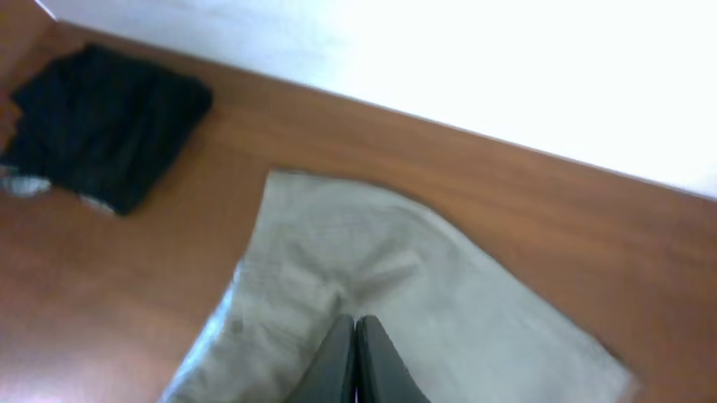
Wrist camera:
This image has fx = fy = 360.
Q1. Please tell me whether the spot at pixel (598, 33) or the spot at pixel (473, 86) is farther from the camera. Answer in a sentence.
A1. Ranking the spot at pixel (598, 33) and the spot at pixel (473, 86) by depth, the farther comes out as the spot at pixel (473, 86).

Q2. What depth would a depth sensor at the camera report for the spot at pixel (203, 350) (cm)? Roughly is fine. Answer in a sentence.
A2. From the lens, the spot at pixel (203, 350) is about 48cm away.

Q3. How far away does the spot at pixel (592, 272) sit from the point where this was shot (cm)? Roughly is fine. Answer in a sentence.
A3. Seen from the camera, the spot at pixel (592, 272) lies at a depth of 48cm.

Q4. Give me the range from the camera to the spot at pixel (681, 353). Measure in cm. Roughly is fine. Answer in a sentence.
A4. The estimated depth of the spot at pixel (681, 353) from the camera is 43cm.

Q5. The spot at pixel (94, 355) is less than 20cm from camera, true? Return a boolean.
A5. False

Q6. Where along the depth axis is the spot at pixel (453, 372), counting from the camera (cm)? Roughly is fine. Answer in a sentence.
A6. From the viewpoint of this photo, the spot at pixel (453, 372) is 45cm away.

